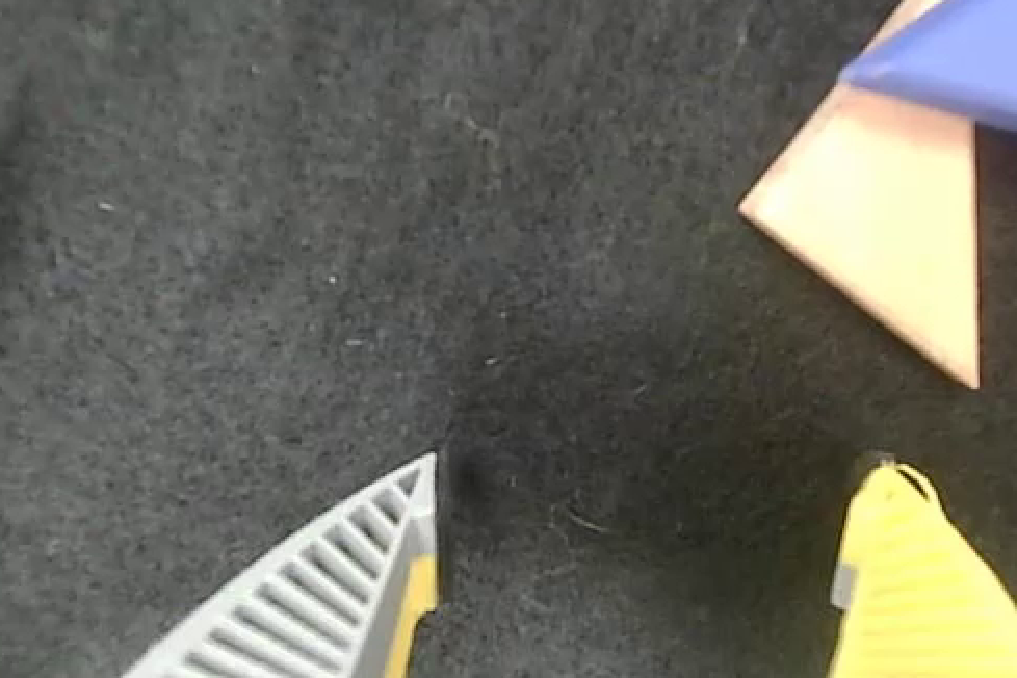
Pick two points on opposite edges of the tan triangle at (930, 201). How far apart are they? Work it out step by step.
Actual size ≈ 2.2 cm
Endpoints: (855, 299), (972, 148)
Apparent size = √((972 − 855)² + (299 − 148)²) = 191 px
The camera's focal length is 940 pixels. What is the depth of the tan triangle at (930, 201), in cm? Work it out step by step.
Distance = focal length × actual size / apparent size = 940 × 2.2 / 191 = 10.8 cm
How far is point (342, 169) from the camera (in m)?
0.12
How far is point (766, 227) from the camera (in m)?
0.11
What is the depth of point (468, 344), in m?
0.12
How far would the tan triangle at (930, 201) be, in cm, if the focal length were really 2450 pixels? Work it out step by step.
Distance = focal length × actual size / apparent size = 2450 × 2.2 / 191 = 28.2 cm
